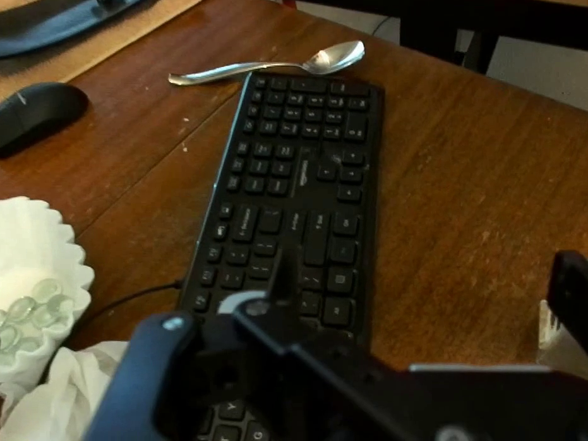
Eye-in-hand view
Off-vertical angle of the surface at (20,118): 69°
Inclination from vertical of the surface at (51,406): 78°
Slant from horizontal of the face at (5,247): 77°
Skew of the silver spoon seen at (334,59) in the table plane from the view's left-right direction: 6°
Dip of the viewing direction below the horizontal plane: 56°
